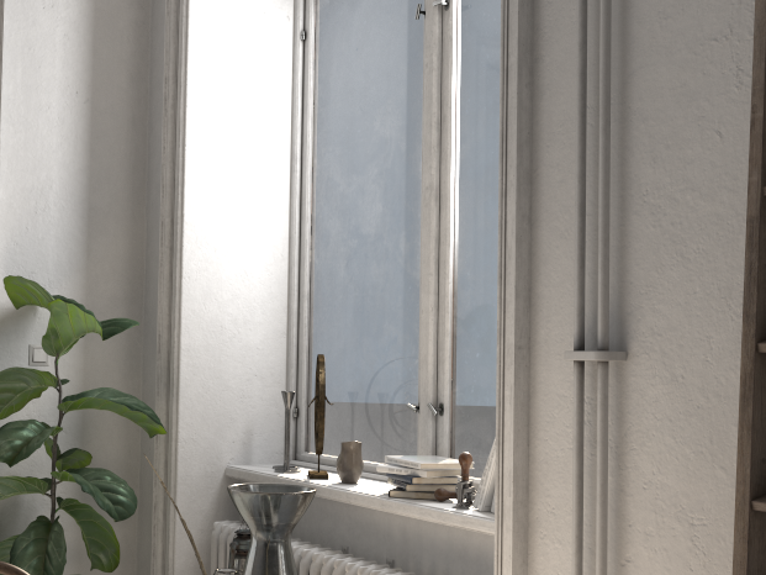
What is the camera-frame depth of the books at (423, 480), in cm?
328.7
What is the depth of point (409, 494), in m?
3.284
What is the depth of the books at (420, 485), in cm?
328.9
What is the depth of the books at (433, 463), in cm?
327.4
